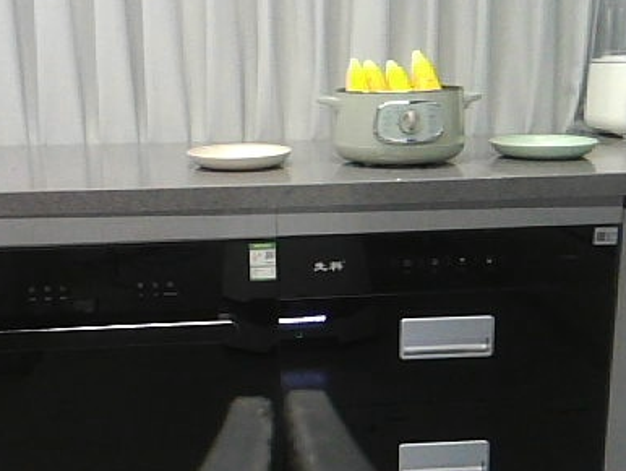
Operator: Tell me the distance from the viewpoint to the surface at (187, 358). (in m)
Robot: 1.32 meters.
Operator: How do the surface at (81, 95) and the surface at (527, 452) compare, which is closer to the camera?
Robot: The surface at (527, 452).
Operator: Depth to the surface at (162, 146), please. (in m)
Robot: 1.84 meters.
